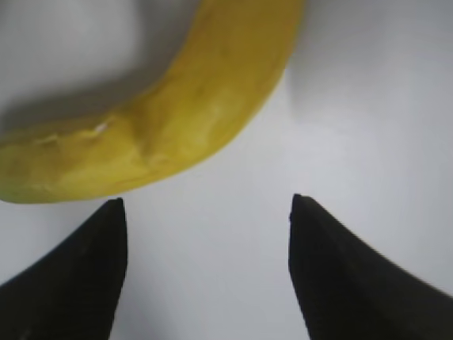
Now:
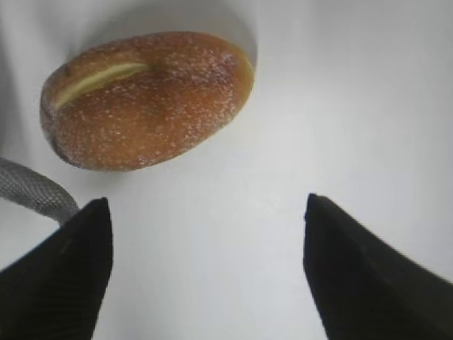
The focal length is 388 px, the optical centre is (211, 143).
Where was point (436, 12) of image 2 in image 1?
out of view
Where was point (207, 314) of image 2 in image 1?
[169, 183]
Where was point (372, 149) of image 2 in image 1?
out of view
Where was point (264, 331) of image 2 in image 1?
[247, 190]
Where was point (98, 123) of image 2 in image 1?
out of view
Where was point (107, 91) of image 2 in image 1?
out of view
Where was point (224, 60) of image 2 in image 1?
out of view
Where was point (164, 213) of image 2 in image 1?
[71, 43]
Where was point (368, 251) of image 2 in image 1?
on the gripper
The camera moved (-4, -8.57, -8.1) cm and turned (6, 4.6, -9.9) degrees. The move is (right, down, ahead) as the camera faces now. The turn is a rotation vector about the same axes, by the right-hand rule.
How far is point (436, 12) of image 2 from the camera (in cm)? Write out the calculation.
In image 1: out of view, so can't triangulate
Depth by eye ≈ 18.7 cm
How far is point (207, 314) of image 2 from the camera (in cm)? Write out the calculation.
In image 1: (169, 183)
Lens distortion: small
With the camera's turn undone = (169, 183) rotated by (-6, -4.6, 9.9) degrees = (126, 214)
Shift in y = 214 - 314 = -100 px
Pixels from centre = 214 - 143 = 71 px
Depth = (focal length × move down - pixels from centre × move ahead) / shift = (388 × (-8.57) - 71 × (-8.1)) / (-100) = (-3325.16 - (-575.1)) / (-100) = -2750.06 / (-100) = 27.5 cm
